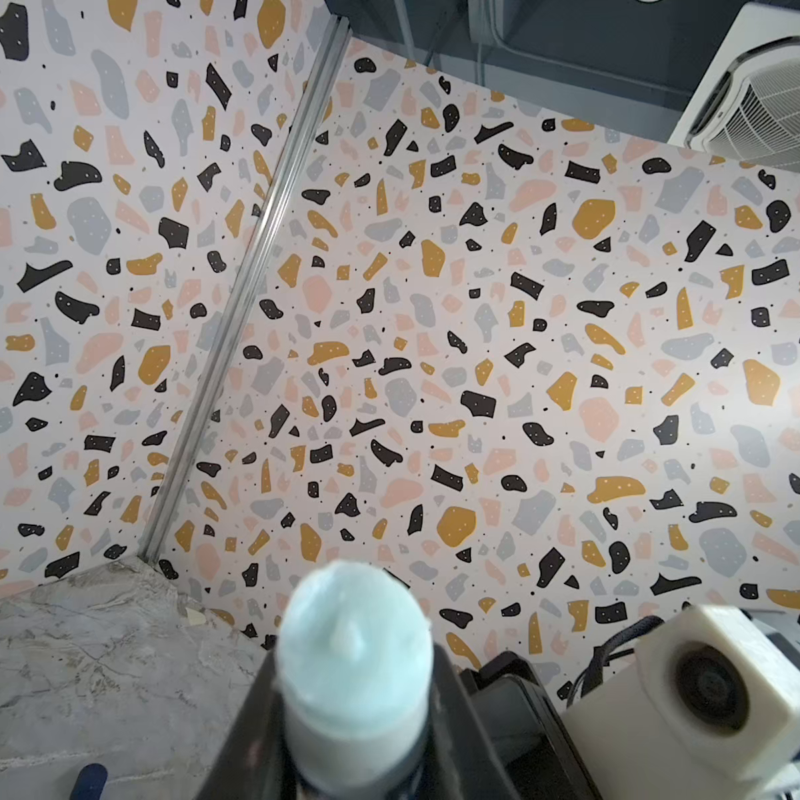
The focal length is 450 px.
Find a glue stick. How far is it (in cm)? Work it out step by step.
Location: (355, 645)
Edge pixels: (278, 679), (431, 679)
Apparent size = 431 - 278 = 153 px
Actual size ≈ 2.2 cm
Distance from the camera = focal length * actual size / apparent size = 450 * 2.2 / 153 = 6.5 cm
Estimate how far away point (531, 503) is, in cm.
69.3
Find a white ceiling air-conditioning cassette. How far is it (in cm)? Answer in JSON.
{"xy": [791, 76], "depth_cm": 173.6}
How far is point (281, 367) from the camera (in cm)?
80.3
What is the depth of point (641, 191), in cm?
67.5
